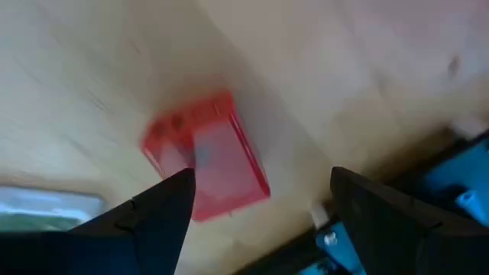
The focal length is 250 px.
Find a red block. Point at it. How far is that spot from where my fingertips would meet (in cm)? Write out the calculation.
Where the fingertips would meet: pixel (267, 178), depth ≈ 10.9 cm
Red block: pixel (194, 138), depth ≈ 11.1 cm
Forward = object depth - fingertip depth = 11.1 - 10.9 = 0.2 cm
Right of the fingertips ≈ -3.2 cm
Down from the fingertips ≈ -1.7 cm
Distance = √(forward² + right² + down²) = √(0.2² + (-3.2)² + (-1.7)²) = 3.6 cm
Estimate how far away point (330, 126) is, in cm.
14.3
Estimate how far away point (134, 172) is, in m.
0.144
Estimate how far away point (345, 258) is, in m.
0.176
